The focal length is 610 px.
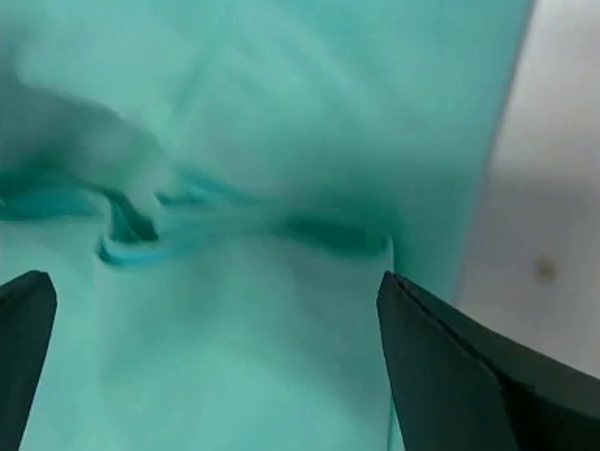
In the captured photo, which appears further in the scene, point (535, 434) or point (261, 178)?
point (261, 178)

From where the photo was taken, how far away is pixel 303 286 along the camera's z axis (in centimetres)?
24.3

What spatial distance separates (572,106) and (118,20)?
0.17 m

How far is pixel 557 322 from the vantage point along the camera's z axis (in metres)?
0.21

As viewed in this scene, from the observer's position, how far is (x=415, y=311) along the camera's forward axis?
0.12 meters

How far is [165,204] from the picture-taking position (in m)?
0.25

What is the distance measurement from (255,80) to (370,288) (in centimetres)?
8.8

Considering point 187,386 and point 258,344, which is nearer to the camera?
point 258,344

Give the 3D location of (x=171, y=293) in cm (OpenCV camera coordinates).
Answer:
(-5.8, 3.0, 27.0)

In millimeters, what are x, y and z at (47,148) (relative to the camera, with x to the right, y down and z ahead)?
(-119, -36, 276)

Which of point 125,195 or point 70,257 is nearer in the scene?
point 125,195

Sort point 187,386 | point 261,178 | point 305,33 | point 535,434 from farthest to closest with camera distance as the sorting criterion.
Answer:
point 187,386 > point 261,178 > point 305,33 > point 535,434

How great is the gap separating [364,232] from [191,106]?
3.30 inches

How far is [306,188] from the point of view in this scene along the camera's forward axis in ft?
0.75

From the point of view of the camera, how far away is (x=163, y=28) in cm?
23.3

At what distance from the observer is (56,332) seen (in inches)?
12.24

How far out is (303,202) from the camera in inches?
9.12

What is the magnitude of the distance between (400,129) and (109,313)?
16.8 cm

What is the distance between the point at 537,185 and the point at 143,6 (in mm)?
158

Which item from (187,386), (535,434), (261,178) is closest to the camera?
(535,434)

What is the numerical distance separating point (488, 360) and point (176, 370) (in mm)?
215

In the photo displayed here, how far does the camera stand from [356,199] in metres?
0.22

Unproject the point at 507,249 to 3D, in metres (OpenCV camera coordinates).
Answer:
(0.068, 0.008, 0.208)
